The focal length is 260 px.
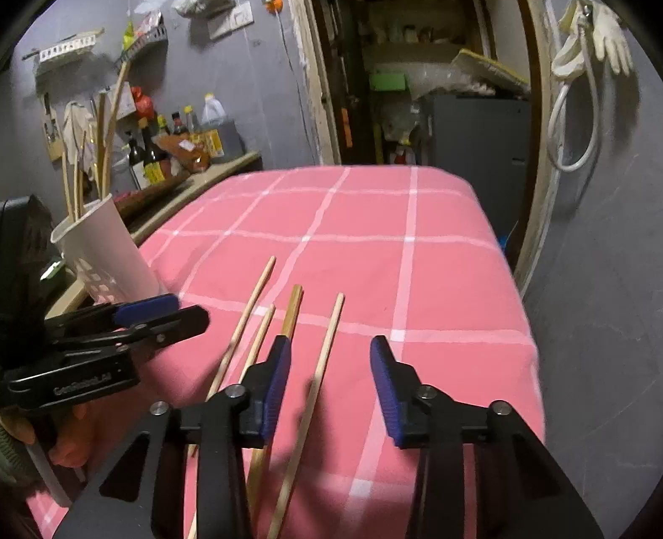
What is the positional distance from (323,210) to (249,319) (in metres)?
0.168

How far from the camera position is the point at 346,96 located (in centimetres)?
116.9

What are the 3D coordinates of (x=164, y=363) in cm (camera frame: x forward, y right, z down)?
(17.2, -13.8, 7.7)

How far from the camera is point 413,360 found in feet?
0.491

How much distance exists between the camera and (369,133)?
1.399m

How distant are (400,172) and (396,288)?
0.244 metres

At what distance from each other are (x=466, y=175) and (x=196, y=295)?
3.660 feet

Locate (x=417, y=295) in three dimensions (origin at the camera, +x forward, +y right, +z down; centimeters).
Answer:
(18.9, 6.6, 2.0)

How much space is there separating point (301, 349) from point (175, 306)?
0.354 ft

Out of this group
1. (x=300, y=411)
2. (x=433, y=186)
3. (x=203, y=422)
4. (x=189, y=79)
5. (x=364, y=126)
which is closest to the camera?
(x=203, y=422)

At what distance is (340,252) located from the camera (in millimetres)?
245

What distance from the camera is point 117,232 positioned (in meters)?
0.162

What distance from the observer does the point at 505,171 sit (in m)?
0.889

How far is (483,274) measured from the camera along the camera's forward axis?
0.627 ft

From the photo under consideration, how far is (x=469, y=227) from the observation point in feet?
0.786

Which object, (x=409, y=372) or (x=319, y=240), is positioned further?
(x=319, y=240)

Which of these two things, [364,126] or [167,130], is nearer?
[167,130]

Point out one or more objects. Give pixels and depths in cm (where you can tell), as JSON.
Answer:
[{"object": "pale chopstick", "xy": [324, 356], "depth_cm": 16.1}, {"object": "white perforated utensil cup", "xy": [105, 256], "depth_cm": 15.5}, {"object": "pink checked cloth", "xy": [371, 246], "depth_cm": 24.2}, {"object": "glove", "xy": [612, 36]}]
